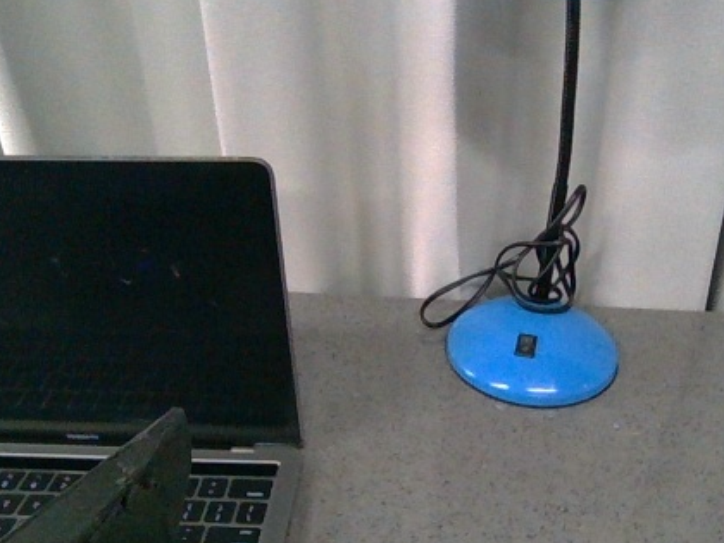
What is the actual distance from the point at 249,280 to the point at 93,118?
32.8cm

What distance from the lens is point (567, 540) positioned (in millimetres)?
404

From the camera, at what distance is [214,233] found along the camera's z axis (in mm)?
373

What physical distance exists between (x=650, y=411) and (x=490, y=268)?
0.589ft

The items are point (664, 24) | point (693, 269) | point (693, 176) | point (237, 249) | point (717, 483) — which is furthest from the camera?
point (693, 269)

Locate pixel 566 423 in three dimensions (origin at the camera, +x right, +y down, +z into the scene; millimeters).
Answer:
(149, 111, 492)

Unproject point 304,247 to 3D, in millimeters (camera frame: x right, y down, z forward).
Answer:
(-53, -22, 645)

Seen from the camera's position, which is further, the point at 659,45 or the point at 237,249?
the point at 659,45

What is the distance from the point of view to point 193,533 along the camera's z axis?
16.06 inches

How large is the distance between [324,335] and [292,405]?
16.1 cm

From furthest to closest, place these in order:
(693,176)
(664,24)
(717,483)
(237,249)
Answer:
1. (693,176)
2. (664,24)
3. (717,483)
4. (237,249)

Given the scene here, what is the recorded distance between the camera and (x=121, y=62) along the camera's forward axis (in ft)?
1.972

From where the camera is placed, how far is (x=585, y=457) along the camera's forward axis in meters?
0.462

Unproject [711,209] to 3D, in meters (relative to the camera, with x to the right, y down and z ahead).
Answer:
(0.293, -0.052, 0.558)

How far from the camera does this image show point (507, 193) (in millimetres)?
605

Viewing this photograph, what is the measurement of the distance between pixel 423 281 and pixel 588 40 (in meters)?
0.256

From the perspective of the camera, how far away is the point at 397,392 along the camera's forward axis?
1.742 ft

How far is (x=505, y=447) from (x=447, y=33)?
12.12 inches

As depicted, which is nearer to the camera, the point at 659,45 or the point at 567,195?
the point at 659,45

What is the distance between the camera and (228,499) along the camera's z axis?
432mm

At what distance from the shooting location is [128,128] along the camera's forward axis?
2.085 ft

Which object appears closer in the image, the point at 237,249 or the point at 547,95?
the point at 237,249

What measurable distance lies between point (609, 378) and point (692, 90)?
230 millimetres
